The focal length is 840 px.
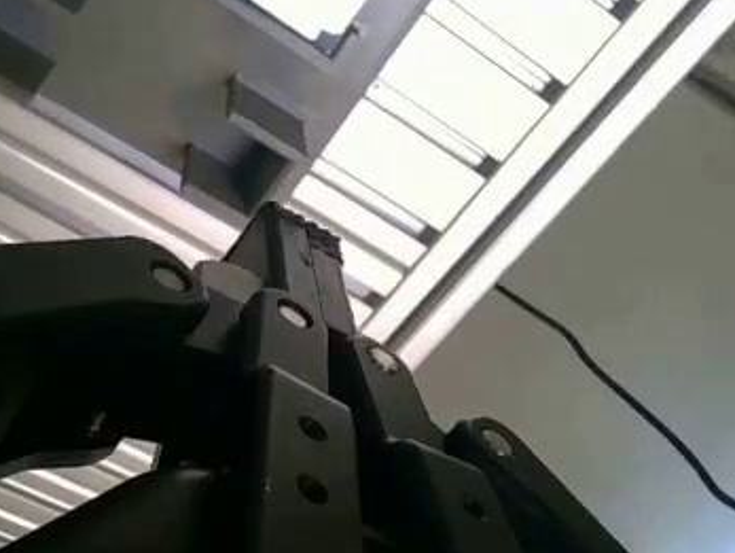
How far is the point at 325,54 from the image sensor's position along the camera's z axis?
31.1cm

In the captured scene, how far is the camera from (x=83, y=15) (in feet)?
0.988

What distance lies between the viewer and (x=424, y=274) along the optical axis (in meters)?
0.386

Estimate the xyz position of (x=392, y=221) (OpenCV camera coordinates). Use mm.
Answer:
(10, -24, 373)

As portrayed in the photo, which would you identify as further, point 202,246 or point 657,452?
point 657,452

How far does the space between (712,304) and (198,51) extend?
135.1 cm

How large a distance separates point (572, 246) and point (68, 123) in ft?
3.792

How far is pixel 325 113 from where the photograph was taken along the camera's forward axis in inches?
13.13

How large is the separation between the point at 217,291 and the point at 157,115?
8.73 inches

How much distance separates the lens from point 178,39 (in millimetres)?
310

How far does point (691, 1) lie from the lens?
0.343 m

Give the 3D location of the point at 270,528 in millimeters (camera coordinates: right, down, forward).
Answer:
(-9, 22, 73)

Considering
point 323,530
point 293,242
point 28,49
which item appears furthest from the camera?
point 28,49

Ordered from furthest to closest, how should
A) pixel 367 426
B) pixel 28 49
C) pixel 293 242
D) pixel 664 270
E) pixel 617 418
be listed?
pixel 617 418, pixel 664 270, pixel 28 49, pixel 293 242, pixel 367 426

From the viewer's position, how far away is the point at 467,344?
1459 mm

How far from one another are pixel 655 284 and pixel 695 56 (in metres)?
1.167

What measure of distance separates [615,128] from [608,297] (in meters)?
1.145

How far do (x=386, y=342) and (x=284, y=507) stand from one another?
1.090 ft

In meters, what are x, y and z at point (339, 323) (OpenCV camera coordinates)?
(-0.004, 0.007, 0.129)

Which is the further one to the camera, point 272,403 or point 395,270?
point 395,270

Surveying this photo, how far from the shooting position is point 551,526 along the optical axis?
0.103 meters

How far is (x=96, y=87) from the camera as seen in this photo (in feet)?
1.034
